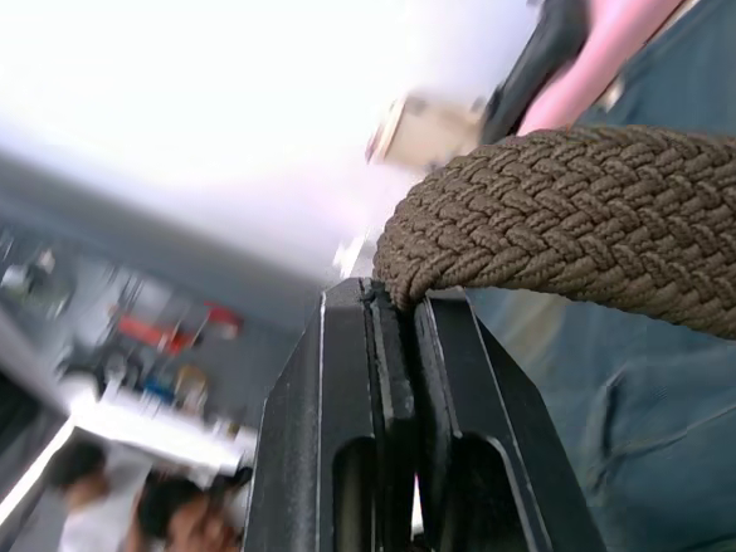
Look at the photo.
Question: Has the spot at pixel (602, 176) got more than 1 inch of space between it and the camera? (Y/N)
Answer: Y.

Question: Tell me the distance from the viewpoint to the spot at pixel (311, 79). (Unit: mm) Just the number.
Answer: 838

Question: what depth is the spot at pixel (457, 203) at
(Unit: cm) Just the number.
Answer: 7.6

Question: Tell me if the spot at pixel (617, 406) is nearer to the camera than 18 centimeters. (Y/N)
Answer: N.

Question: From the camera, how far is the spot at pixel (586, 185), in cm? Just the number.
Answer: 7.2

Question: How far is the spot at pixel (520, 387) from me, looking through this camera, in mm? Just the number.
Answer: 64

